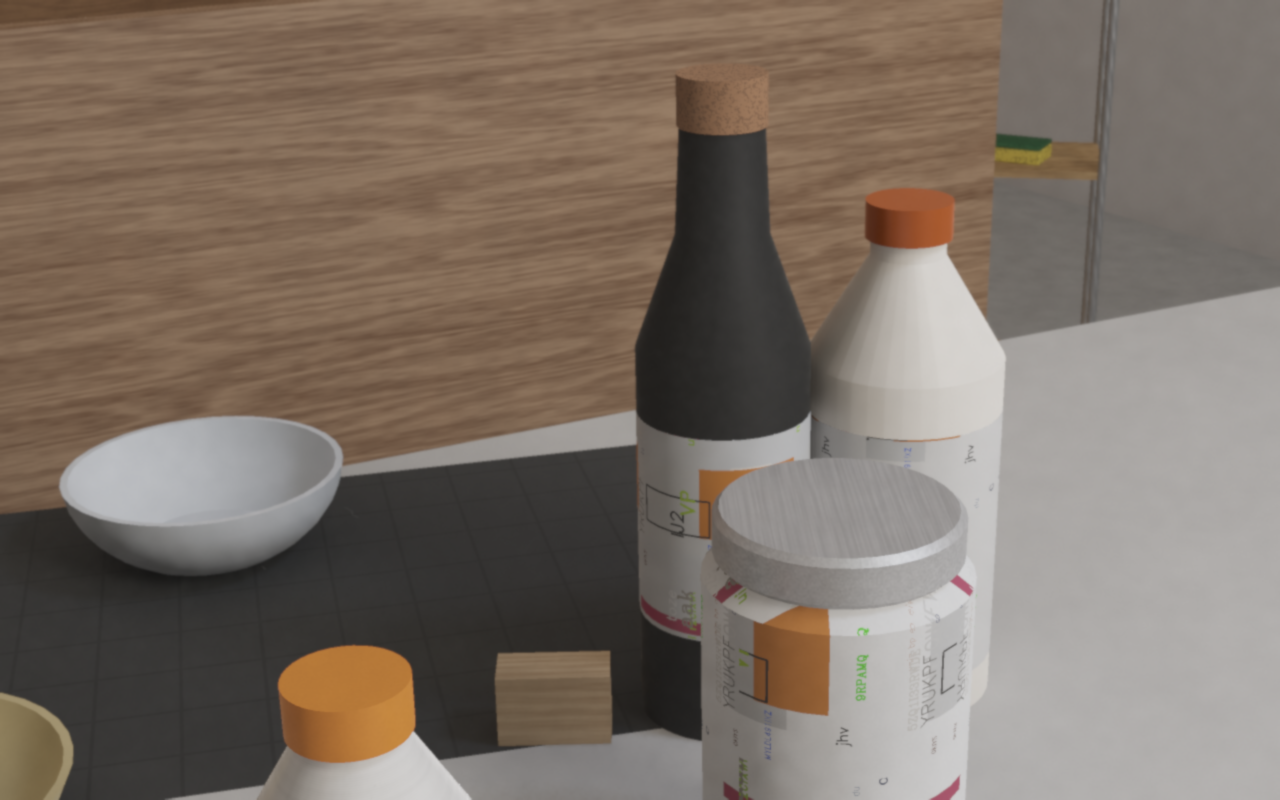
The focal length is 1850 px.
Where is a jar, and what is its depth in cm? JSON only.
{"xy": [836, 635], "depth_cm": 48.5}
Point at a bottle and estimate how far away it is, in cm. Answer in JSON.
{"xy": [710, 370], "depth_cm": 60.3}
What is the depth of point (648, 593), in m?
0.649
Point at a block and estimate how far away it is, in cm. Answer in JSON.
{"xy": [553, 698], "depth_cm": 64.6}
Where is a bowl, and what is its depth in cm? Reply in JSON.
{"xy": [203, 489], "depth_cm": 84.0}
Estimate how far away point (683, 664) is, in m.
0.645
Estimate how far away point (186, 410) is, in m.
1.221
